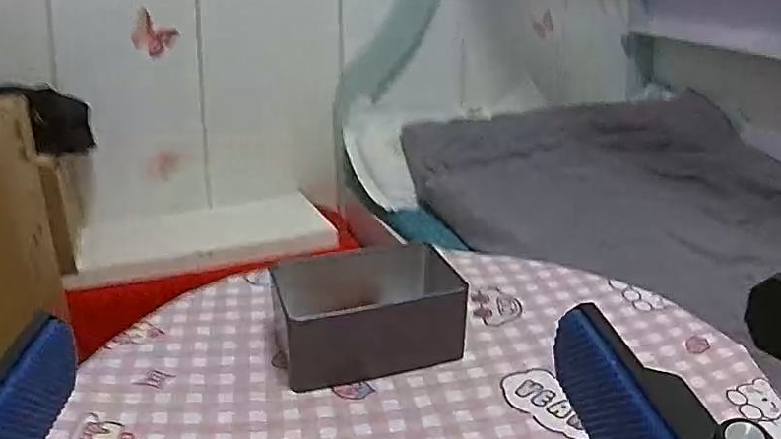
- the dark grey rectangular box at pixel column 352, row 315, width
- 5.6 inches.
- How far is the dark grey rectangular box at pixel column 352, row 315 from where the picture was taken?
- 16.5 inches.
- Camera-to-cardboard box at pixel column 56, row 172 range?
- 48.7 inches.
